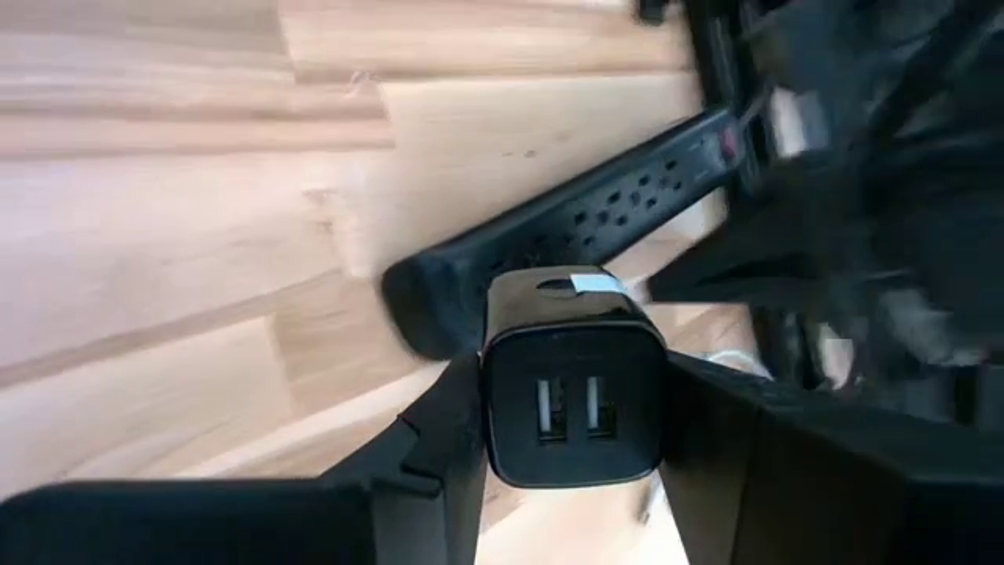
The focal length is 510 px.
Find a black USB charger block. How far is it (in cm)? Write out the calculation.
Pixel: (568, 394)
Edges: (482, 379), (660, 373)
Apparent size = sqrt((660 - 482)^2 + (379 - 373)^2) = 178 px
Physical size ≈ 3.2 cm
Depth = focal length * physical size / apparent size = 510 * 3.2 / 178 = 9.2 cm
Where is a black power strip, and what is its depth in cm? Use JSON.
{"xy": [565, 236], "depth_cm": 26.3}
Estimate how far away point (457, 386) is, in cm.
8.7
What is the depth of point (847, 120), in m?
0.188
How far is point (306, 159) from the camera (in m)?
0.211
